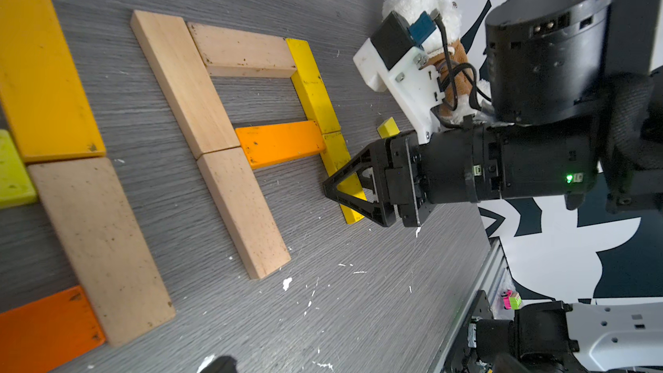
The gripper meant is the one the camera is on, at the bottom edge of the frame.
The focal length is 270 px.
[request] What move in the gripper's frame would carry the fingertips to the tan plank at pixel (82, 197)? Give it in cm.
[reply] Left: 13.6 cm, up: 3.9 cm and forward: 6.0 cm.
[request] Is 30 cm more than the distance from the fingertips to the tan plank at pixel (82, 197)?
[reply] Yes.
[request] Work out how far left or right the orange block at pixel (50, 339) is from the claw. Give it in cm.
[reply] Left: 13.4 cm.
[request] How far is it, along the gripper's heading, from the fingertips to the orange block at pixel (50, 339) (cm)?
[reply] 2.0 cm.
